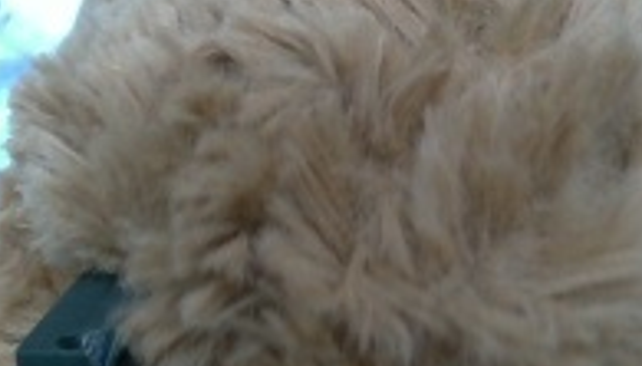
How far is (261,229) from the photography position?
74 millimetres

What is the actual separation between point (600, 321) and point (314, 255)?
28 mm

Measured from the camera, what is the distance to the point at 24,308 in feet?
0.33

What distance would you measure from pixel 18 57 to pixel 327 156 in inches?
9.00

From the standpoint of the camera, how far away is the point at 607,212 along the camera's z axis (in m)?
0.07

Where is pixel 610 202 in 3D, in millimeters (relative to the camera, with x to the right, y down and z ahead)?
(29, 2, 71)

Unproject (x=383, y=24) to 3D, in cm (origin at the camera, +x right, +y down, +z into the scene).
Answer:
(0.7, -1.8, 8.1)

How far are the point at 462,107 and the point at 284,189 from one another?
20 mm

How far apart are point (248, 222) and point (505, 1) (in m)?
0.04

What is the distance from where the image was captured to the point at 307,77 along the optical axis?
7.9 cm

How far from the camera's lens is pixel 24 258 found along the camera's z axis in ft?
0.34

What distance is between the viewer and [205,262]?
0.244 feet

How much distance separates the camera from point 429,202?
0.234ft

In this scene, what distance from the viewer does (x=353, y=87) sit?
0.08 m

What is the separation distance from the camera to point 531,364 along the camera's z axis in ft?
0.21

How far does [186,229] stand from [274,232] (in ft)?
0.03

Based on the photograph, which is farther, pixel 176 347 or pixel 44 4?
pixel 44 4

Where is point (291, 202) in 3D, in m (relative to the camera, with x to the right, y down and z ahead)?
(-0.003, 0.002, 0.074)

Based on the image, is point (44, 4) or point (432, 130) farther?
point (44, 4)

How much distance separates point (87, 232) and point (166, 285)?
0.02 metres
